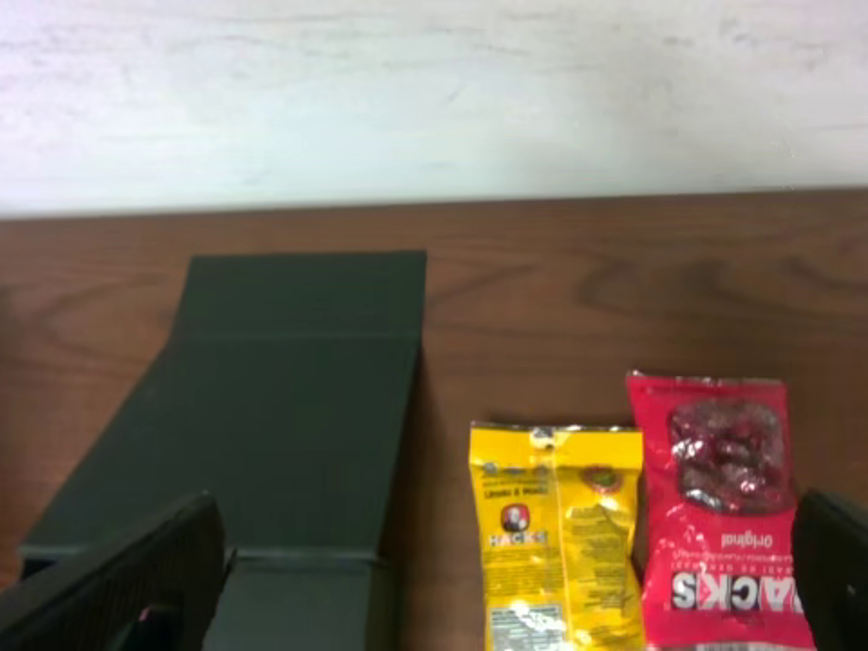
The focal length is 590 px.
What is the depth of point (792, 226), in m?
0.48
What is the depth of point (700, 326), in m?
0.45
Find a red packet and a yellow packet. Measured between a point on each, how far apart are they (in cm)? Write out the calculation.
Red packet: at (718, 595), depth ≈ 34.7 cm
Yellow packet: at (554, 472), depth ≈ 37.7 cm
Gap across the image ≈ 11.6 cm
Depth gap = 37.7 − 34.7 = 3.0 cm
Straight-line distance = √(gap across the image² + depth gap²) = √(11.6² + 3.0²) = 12.0 cm
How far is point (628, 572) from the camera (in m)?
0.36
